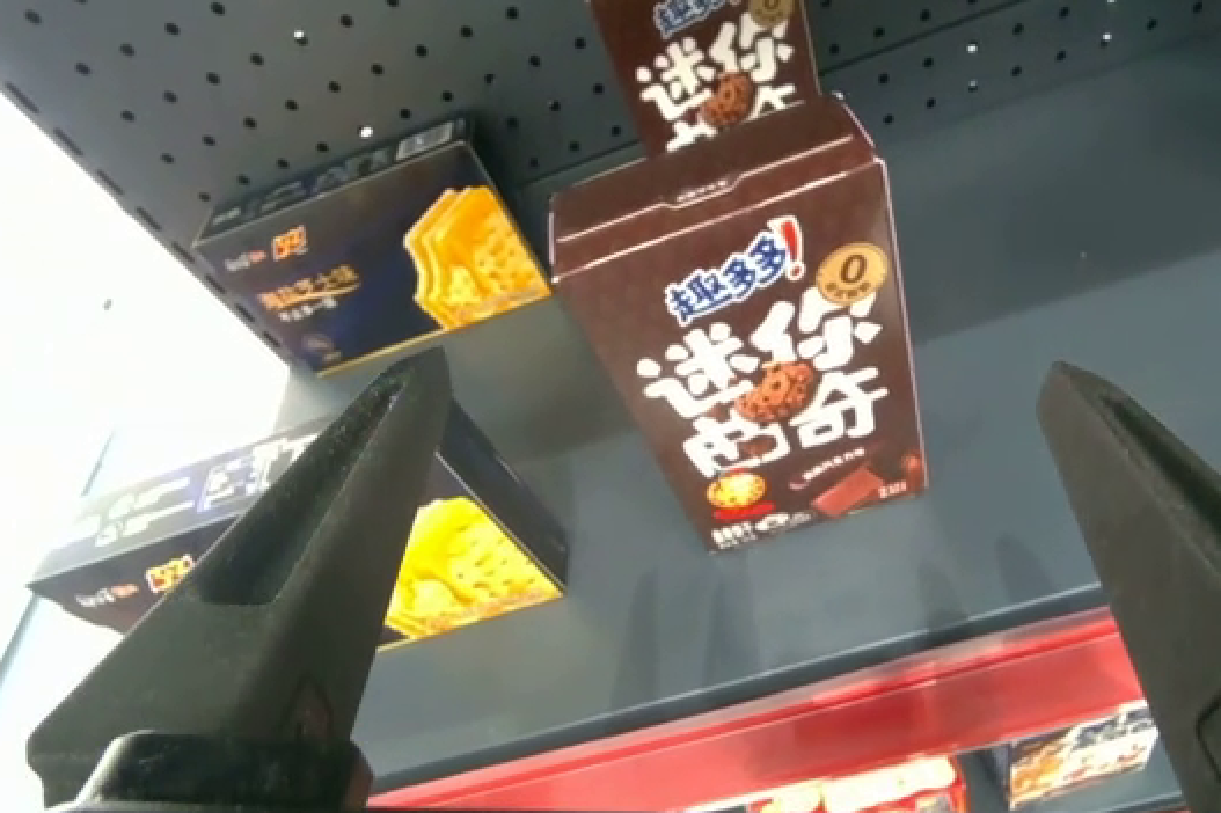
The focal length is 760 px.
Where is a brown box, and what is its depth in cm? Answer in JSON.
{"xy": [726, 262], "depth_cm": 20.2}
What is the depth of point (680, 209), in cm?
20.0
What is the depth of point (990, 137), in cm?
43.0
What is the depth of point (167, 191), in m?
0.42
